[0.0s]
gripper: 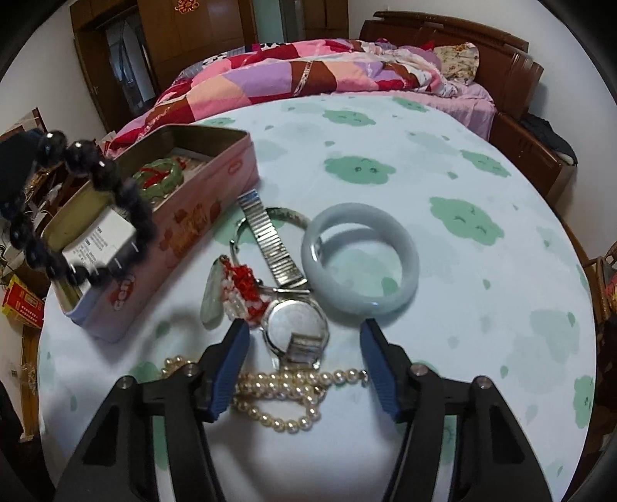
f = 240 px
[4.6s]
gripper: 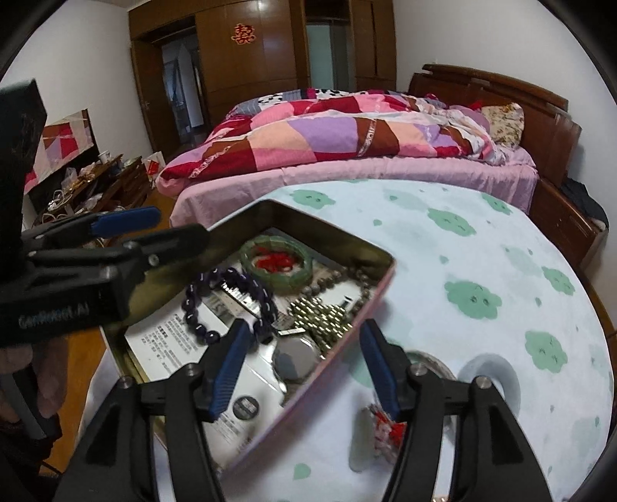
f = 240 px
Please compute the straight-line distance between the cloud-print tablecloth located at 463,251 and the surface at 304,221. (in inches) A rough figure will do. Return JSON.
{"estimate_in": 7}
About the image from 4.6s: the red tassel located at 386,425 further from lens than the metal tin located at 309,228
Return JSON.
{"estimate": false}
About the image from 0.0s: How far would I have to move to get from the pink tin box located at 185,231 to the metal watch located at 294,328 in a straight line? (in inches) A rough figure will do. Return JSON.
{"estimate_in": 4}
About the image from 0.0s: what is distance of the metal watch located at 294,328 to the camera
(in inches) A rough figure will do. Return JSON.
{"estimate_in": 5}
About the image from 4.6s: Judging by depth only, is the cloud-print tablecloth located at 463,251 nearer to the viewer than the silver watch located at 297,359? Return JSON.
{"estimate": false}
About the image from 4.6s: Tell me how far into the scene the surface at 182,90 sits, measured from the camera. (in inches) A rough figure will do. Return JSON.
{"estimate_in": 124}
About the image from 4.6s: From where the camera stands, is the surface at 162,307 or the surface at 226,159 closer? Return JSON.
{"estimate": "surface at 162,307"}
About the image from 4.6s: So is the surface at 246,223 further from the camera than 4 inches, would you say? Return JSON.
{"estimate": true}
